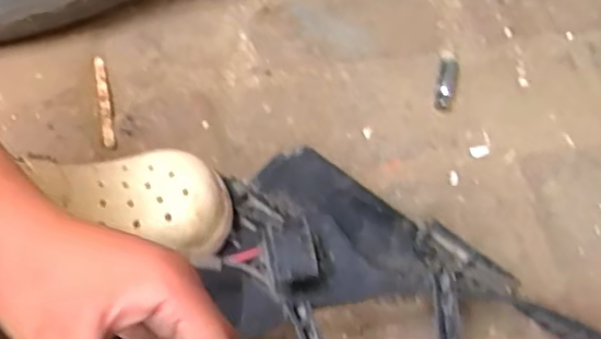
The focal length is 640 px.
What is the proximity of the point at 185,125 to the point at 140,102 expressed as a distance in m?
0.056

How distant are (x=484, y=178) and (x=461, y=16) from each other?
0.630 ft

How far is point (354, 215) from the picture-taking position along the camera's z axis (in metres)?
0.538

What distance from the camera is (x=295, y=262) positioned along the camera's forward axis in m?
0.452

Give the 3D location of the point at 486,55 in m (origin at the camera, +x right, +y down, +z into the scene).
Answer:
(0.194, -0.119, 0.667)

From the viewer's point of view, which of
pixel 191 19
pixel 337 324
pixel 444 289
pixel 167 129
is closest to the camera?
pixel 444 289

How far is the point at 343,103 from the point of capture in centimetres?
63.6

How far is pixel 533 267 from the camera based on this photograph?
560 millimetres

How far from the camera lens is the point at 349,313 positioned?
21.40 inches

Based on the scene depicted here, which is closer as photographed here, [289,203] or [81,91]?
[289,203]

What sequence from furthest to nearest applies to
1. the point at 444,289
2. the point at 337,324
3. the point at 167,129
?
the point at 167,129 > the point at 337,324 > the point at 444,289

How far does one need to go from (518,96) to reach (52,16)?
46.7 centimetres

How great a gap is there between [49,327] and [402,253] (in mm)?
316

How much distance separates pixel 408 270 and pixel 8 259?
0.320 metres

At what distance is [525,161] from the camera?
608mm

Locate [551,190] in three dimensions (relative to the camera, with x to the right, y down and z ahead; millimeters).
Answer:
(230, 20, 589)

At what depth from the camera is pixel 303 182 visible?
1.815ft

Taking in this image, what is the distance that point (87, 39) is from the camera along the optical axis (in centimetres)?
67.8

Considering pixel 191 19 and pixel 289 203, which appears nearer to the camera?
pixel 289 203

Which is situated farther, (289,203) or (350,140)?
(350,140)

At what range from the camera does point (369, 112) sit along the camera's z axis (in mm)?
621

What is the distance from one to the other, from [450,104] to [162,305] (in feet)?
1.484

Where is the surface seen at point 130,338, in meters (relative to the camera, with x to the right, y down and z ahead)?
(-0.080, 0.080, 0.303)
